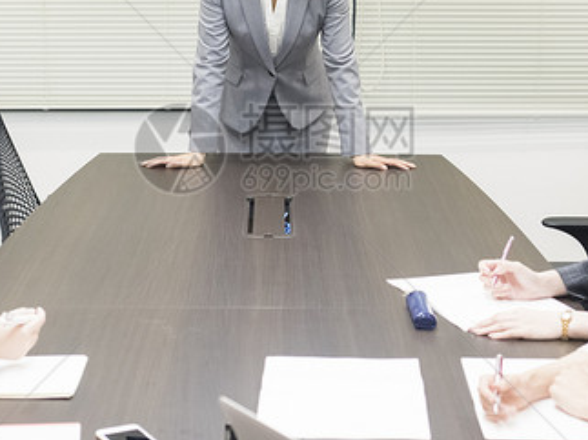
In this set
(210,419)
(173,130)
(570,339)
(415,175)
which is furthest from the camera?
(173,130)

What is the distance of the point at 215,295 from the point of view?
2632 millimetres

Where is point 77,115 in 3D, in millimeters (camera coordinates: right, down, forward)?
(-829, -401, 5115)

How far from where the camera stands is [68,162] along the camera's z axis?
5.14 meters

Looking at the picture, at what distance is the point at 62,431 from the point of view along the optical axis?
75.8 inches

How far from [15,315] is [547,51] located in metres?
3.26

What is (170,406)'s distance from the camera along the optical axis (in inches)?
80.6

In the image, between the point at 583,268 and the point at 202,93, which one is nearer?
the point at 583,268

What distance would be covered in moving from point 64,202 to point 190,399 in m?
1.47

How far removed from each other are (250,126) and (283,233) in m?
1.07

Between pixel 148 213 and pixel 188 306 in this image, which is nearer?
pixel 188 306

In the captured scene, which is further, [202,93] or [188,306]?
[202,93]

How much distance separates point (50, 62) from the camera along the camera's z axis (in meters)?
5.05

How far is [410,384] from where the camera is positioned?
2131 millimetres

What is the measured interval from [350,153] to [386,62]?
1046 millimetres

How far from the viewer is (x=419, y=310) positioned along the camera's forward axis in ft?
7.96

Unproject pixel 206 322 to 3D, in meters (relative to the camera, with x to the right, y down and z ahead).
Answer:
(-0.16, 0.19, 2.45)

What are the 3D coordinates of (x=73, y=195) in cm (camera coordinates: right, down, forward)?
(-58, -7, 354)

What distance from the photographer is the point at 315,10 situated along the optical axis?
4.02m

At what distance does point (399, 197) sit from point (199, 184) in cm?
55

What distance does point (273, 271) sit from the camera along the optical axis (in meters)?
2.80

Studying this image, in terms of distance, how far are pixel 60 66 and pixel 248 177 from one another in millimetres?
1577

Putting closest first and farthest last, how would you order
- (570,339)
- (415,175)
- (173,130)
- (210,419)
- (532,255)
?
(210,419), (570,339), (532,255), (415,175), (173,130)
